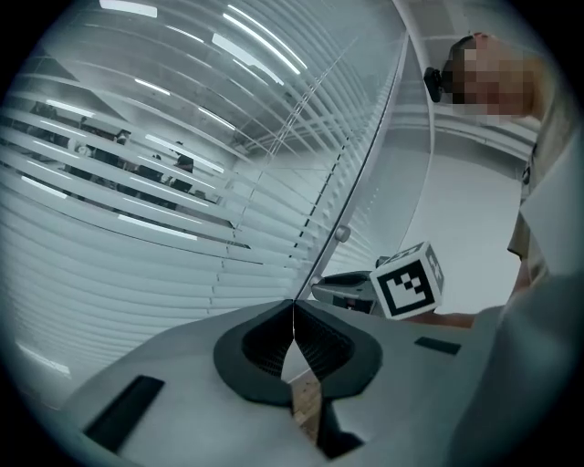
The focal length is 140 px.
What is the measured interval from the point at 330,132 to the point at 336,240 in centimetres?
20.0

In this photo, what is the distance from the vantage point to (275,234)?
0.701ft

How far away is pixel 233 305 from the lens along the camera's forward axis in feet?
0.653

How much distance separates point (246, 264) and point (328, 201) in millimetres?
182

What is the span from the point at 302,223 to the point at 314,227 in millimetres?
30

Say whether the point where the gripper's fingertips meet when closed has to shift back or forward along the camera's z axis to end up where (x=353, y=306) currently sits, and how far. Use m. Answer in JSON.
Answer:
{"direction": "forward", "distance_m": 0.065}

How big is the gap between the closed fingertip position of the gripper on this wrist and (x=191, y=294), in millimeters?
153

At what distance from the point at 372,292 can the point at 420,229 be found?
4.571 ft

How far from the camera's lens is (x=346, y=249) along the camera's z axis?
367 millimetres

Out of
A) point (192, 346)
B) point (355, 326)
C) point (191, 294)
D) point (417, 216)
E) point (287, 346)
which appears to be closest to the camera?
point (192, 346)

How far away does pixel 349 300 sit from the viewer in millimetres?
176

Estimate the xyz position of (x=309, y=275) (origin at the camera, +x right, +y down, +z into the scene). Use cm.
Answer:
(3.4, 8.5, 27.4)

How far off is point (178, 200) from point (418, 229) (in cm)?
158.0

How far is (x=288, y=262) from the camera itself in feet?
0.820

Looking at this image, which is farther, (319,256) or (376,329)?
(319,256)

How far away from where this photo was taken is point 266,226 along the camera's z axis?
20.0 cm

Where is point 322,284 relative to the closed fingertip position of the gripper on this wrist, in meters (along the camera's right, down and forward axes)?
(0.042, 0.033, 0.112)

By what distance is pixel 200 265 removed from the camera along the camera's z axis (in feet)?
0.502

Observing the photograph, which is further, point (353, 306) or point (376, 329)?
point (353, 306)

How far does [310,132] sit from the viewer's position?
0.582ft

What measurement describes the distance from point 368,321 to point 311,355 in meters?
0.050

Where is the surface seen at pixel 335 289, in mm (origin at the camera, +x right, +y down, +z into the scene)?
(63, 84, 191)

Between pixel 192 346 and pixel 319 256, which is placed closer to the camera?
pixel 192 346

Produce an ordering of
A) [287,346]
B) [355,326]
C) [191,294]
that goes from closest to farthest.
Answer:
[355,326] → [287,346] → [191,294]

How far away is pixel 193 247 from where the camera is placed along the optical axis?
0.469 feet

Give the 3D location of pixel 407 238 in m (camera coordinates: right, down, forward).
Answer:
(1.059, 0.047, 1.061)

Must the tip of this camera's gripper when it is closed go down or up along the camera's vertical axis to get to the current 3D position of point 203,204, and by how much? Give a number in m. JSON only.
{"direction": "up", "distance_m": 0.086}
